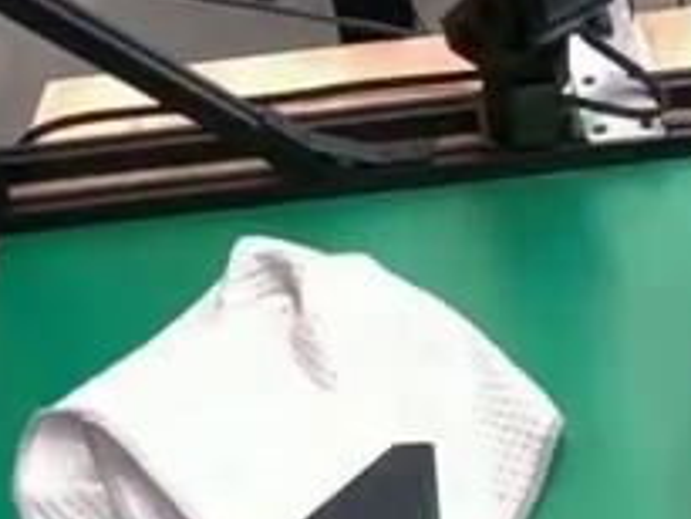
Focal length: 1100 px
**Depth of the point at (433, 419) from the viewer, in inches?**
About 21.6 in from the camera.

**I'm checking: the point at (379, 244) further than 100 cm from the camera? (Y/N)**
N

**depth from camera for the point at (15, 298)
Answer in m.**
It's 0.715 m away.

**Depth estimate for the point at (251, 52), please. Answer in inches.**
Somewhere near 36.9 in.

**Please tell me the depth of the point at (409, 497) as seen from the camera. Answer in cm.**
The point at (409, 497) sits about 9.1 cm away.

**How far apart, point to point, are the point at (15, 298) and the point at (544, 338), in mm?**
It comes to 336 mm.

